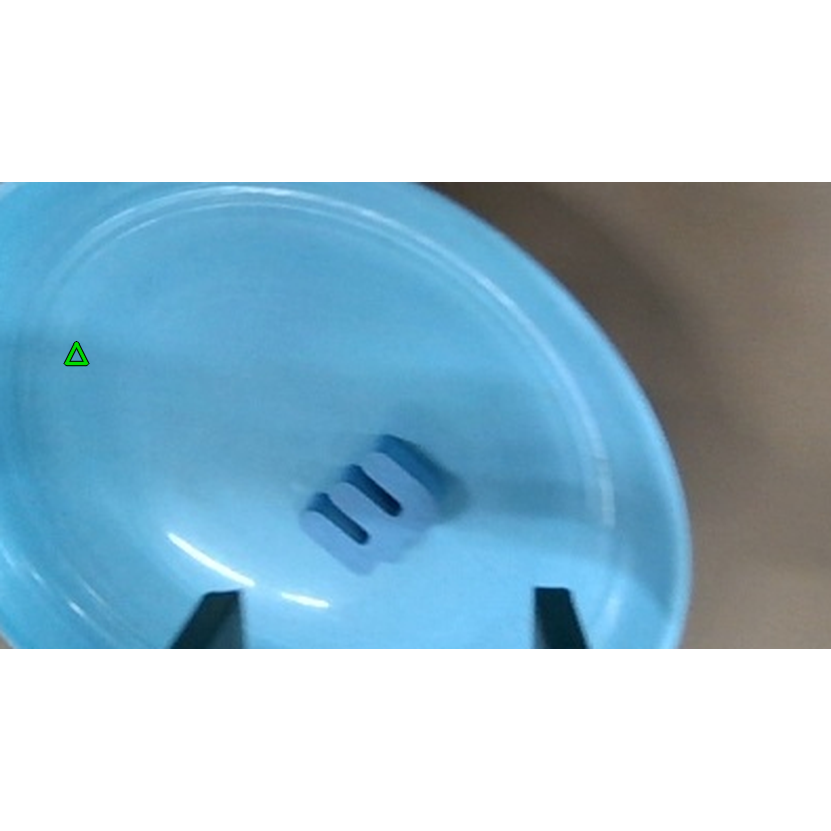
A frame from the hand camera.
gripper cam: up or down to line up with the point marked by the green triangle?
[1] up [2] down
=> [1]
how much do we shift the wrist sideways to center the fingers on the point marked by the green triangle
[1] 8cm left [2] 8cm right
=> [1]
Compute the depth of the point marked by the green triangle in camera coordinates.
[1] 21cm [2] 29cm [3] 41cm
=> [1]
